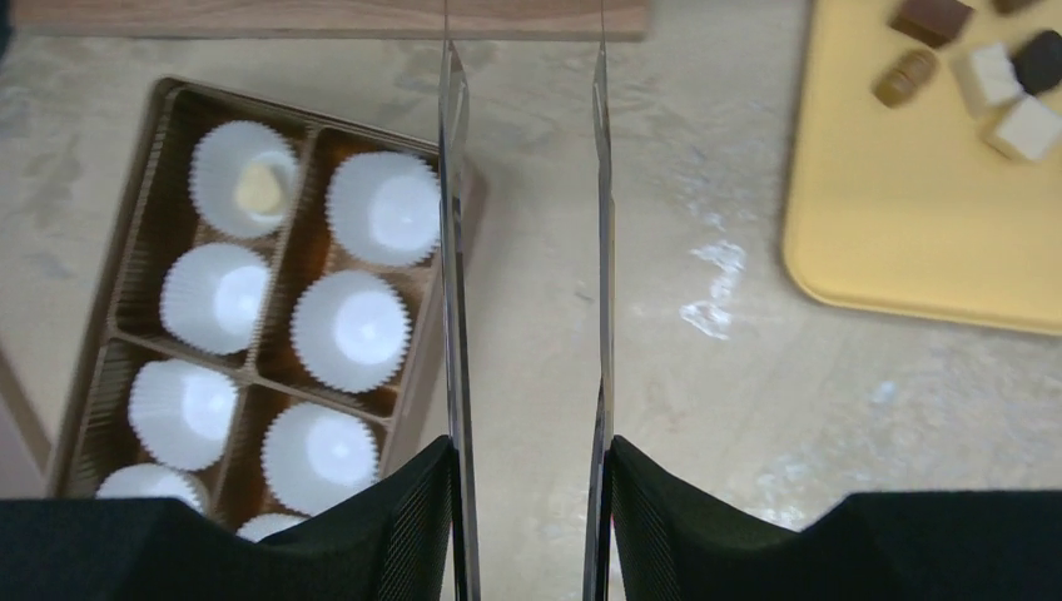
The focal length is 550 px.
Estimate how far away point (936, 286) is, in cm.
31.8
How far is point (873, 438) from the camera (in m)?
0.324
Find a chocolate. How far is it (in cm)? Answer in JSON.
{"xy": [1033, 69], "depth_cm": 29.7}
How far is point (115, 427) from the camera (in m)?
0.349
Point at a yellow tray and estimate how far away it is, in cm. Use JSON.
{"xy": [923, 219], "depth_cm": 31.9}
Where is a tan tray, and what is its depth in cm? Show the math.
Position in the image: (160, 228)
Edges: (100, 282), (437, 371)
Apparent size = √((437 - 100)² + (371 - 282)²) = 349 px
Real size ≈ 20.9 cm
Depth = focal length × real size / apparent size = 550 × 20.9 / 349 = 32.9 cm
